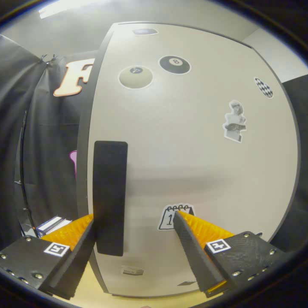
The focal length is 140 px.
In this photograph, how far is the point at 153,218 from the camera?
141 mm

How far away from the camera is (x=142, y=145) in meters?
0.144

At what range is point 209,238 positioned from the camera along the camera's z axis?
0.271 ft

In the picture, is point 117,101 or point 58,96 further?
point 58,96

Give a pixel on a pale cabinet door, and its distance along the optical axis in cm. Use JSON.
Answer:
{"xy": [195, 162], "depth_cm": 14.5}

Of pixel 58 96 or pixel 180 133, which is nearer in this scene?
pixel 180 133

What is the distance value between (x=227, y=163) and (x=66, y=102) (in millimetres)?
755

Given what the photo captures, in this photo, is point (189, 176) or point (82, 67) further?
point (82, 67)

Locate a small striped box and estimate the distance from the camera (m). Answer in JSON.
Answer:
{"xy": [51, 224], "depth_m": 0.365}

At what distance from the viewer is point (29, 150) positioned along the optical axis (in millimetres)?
535

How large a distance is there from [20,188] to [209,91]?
37.14 inches

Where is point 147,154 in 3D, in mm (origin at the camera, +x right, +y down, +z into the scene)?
(-6, 0, 144)

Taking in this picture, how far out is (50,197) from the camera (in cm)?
54.6

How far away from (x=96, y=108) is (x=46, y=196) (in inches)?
27.90

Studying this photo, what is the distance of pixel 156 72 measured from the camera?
0.495 ft

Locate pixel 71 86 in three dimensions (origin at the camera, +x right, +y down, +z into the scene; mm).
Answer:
(-427, -429, 574)

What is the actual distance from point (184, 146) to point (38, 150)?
2.444 feet

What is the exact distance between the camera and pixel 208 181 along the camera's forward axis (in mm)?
146

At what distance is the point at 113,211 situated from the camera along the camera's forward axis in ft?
0.358
